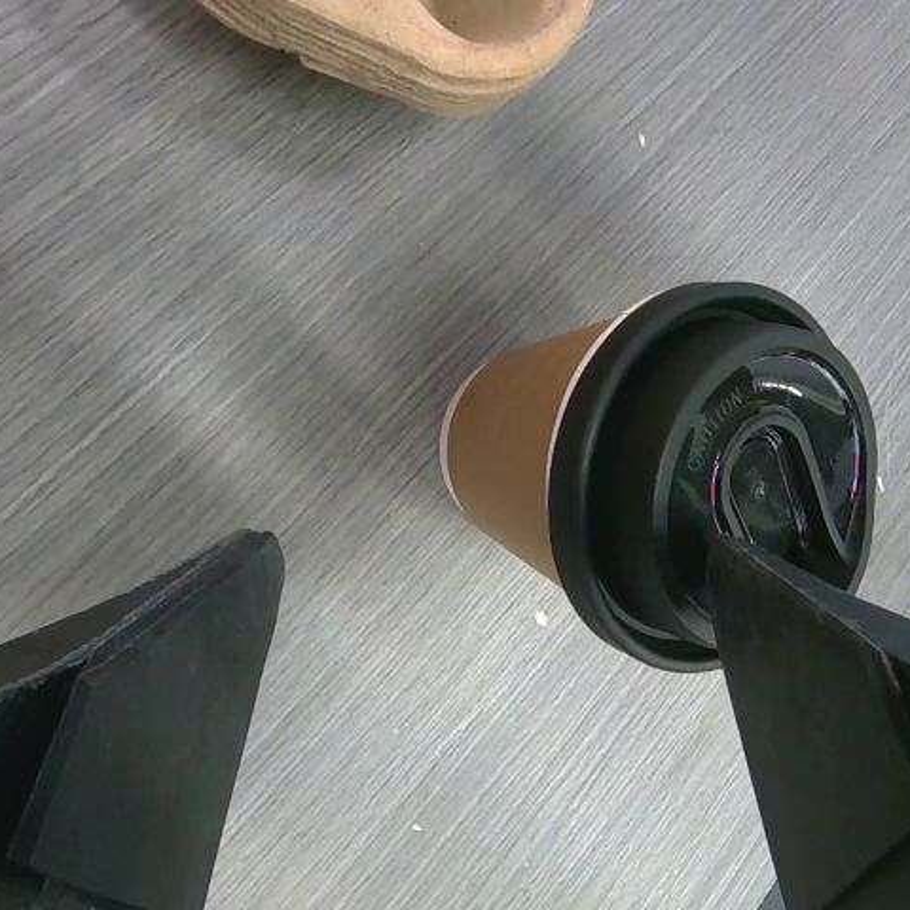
Q: Relative to where the hand is now, is the coffee cup at pixel (649, 474) left or right? Tell me briefly.
A: Right!
